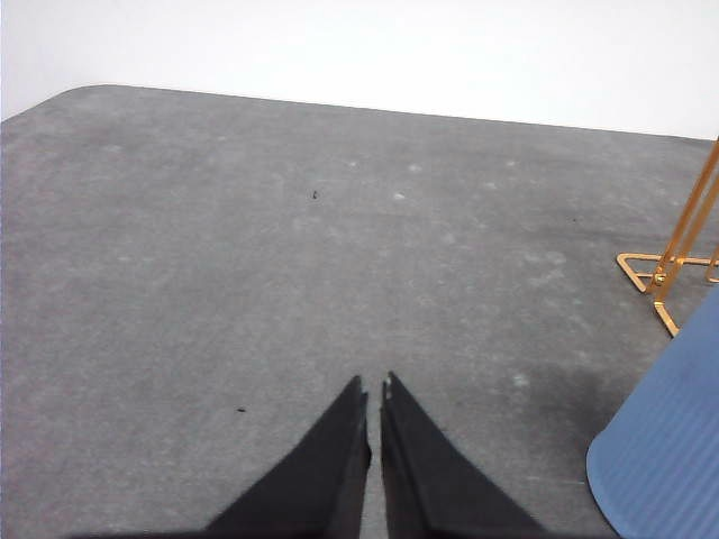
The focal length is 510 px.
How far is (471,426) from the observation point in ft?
0.841

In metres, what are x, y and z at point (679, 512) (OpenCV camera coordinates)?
(0.110, 0.088, 0.185)

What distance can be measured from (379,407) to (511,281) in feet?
0.521

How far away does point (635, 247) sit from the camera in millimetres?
428

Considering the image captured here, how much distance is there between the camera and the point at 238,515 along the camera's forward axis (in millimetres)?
72

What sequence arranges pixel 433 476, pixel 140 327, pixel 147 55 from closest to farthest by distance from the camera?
1. pixel 433 476
2. pixel 140 327
3. pixel 147 55

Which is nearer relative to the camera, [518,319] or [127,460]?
[127,460]

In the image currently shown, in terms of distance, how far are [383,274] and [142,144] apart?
0.321 meters

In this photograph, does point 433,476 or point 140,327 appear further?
point 140,327

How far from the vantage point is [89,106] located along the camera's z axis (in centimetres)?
60.9

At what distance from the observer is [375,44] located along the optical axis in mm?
653

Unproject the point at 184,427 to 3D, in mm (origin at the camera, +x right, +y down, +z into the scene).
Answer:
(-89, 75, 241)

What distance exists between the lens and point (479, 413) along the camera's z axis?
264 mm

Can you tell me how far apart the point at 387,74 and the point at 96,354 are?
1.726 feet

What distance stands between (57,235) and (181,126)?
25.0 centimetres

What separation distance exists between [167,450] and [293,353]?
0.270ft

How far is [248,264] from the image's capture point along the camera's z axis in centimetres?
35.9

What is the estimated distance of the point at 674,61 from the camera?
2.134ft

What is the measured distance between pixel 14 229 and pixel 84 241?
0.055 meters

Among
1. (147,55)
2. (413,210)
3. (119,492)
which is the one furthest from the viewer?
(147,55)

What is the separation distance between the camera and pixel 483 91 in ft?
2.229

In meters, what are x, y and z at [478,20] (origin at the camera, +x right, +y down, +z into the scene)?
(0.128, -0.307, 0.634)
